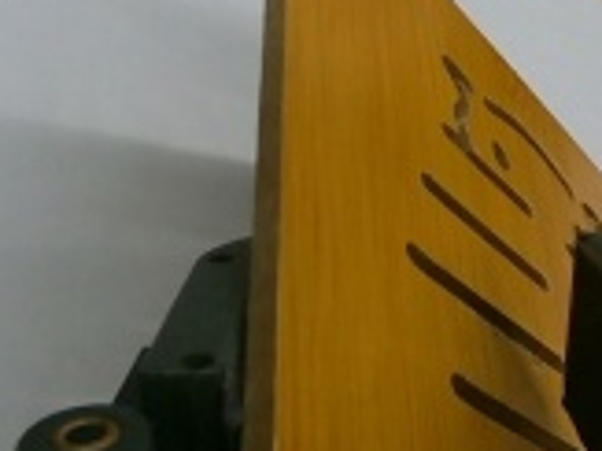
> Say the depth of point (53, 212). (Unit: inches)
6.0 inches
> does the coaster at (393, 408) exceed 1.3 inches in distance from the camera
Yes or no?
Yes
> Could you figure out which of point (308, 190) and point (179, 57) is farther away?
Point (179, 57)
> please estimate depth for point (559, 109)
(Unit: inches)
9.3 inches
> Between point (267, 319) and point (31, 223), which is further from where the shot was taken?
Point (31, 223)
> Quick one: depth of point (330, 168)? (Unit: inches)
3.4 inches
